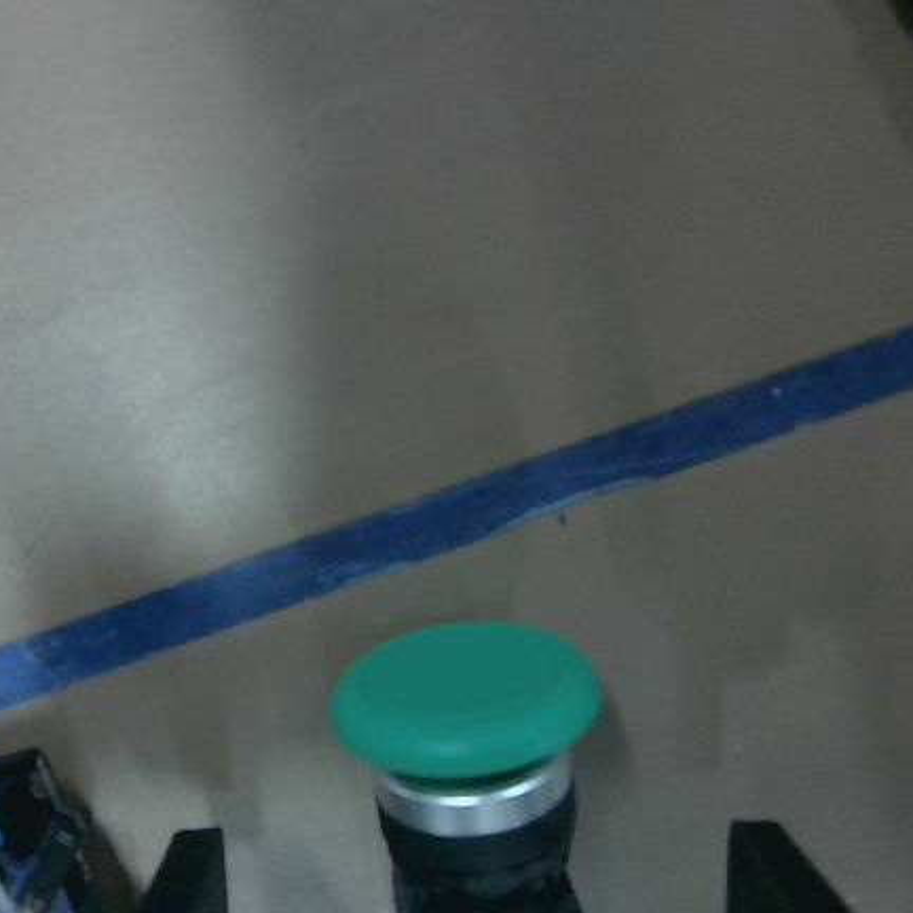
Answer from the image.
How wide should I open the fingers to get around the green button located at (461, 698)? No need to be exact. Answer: 38 mm.
